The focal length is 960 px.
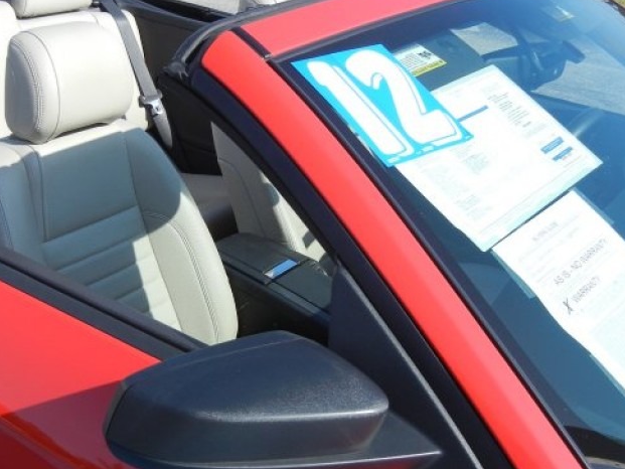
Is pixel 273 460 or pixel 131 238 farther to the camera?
pixel 131 238

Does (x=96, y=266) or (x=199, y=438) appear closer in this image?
(x=199, y=438)

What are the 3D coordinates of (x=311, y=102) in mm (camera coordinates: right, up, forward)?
(-2, 192, 1395)

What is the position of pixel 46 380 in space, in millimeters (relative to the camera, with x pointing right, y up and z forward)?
(-419, -231, 1476)

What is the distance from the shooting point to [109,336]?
149 cm

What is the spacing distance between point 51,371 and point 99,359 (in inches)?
3.3

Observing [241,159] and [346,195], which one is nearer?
[346,195]

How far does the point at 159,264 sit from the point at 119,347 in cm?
120

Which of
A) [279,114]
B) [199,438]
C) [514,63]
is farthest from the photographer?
[514,63]

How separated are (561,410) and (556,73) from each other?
0.84m

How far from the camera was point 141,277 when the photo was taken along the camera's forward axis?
2.65 meters

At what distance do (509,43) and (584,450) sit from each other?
2.93ft

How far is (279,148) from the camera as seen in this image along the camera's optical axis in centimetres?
135

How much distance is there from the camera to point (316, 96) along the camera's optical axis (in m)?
1.41

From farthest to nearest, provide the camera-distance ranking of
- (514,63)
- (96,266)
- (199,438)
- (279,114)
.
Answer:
(96,266)
(514,63)
(279,114)
(199,438)

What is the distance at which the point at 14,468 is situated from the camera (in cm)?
150

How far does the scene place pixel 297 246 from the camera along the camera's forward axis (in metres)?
2.82

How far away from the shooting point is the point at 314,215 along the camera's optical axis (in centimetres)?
133

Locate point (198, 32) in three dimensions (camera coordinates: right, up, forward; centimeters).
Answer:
(-18, 32, 151)

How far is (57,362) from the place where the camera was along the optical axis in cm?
148

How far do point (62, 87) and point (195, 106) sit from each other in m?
0.98

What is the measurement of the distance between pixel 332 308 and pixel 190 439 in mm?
302

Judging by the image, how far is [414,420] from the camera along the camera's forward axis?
4.11ft
